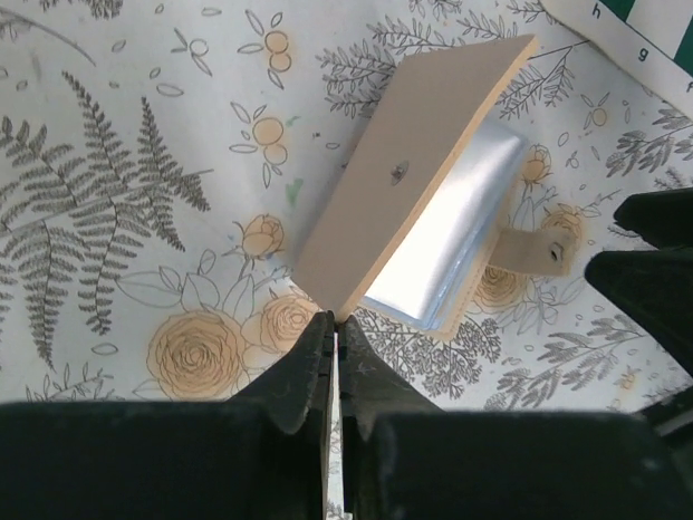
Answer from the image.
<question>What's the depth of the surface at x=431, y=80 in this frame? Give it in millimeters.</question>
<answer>Depth: 171 millimeters.</answer>
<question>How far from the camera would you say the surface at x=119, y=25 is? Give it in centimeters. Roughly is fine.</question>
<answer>I'd estimate 18 centimeters.</answer>
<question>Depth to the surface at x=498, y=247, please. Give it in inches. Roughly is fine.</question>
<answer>That's 9 inches.</answer>
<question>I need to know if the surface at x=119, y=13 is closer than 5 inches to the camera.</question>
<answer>no</answer>
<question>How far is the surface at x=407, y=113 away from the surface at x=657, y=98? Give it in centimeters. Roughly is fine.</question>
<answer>Close to 17 centimeters.</answer>
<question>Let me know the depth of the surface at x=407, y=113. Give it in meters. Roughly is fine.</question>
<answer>The depth is 0.17 meters.</answer>
